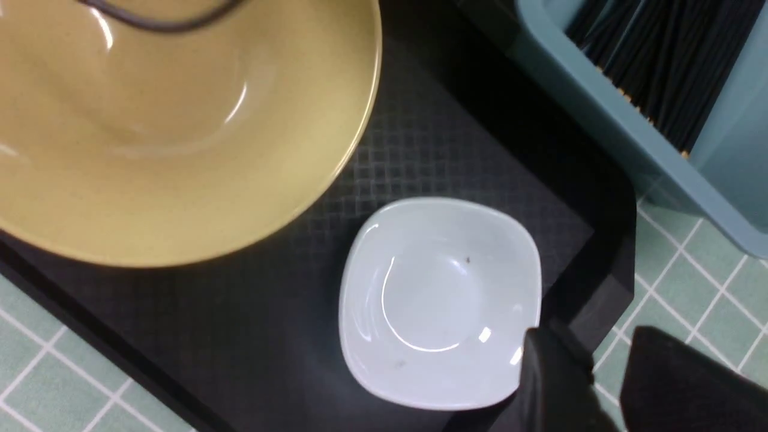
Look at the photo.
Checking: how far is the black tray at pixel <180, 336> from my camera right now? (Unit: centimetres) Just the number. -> 33.2
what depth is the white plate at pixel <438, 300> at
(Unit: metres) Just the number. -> 0.359
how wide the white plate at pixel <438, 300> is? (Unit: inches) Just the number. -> 4.9
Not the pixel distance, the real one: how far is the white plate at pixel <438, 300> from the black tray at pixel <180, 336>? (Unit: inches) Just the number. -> 6.4
